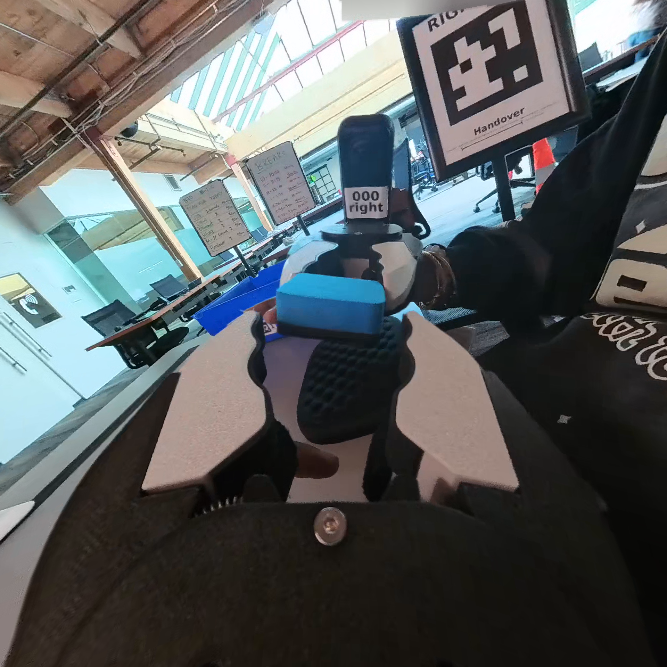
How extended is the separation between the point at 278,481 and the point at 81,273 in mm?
6492

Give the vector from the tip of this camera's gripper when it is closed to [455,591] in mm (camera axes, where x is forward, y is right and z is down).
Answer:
(-101, 19, 49)

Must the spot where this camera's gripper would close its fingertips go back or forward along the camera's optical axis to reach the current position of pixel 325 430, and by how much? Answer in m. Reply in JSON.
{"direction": "forward", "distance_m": 0.091}

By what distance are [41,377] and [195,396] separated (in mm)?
5530

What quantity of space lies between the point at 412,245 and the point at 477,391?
15.8 cm

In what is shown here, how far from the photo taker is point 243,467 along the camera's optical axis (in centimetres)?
6.7

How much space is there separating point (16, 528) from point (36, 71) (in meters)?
5.107

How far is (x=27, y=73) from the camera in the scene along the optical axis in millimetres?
3095

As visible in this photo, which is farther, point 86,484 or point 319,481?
point 319,481

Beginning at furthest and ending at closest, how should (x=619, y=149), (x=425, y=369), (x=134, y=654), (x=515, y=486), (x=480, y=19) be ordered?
(x=480, y=19) → (x=619, y=149) → (x=425, y=369) → (x=515, y=486) → (x=134, y=654)

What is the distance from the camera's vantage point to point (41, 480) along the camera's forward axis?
45.4 cm

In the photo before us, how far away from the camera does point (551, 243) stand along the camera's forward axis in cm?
30.1

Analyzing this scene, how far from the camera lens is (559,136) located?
6.301ft

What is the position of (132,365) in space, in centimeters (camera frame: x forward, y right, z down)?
(274.7, -196.9, 31.5)

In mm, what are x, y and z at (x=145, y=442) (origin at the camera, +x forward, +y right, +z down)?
(68, -46, 27)

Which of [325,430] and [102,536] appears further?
[325,430]

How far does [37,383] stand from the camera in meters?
3.805

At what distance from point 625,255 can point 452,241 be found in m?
0.168

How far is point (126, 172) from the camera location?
402.5 centimetres

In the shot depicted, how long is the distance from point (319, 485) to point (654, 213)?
0.960 feet

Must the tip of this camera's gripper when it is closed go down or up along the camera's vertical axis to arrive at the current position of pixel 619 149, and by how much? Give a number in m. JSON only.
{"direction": "up", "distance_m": 0.144}

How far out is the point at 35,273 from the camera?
4.279 meters

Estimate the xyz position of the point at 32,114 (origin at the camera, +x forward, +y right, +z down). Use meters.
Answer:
(3.623, -3.902, -2.836)

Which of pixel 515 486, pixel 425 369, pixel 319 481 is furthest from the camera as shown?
pixel 319 481

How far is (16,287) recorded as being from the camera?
397.9 centimetres

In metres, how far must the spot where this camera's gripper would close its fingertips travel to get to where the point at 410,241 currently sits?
0.122

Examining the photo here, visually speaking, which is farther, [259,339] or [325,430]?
[325,430]
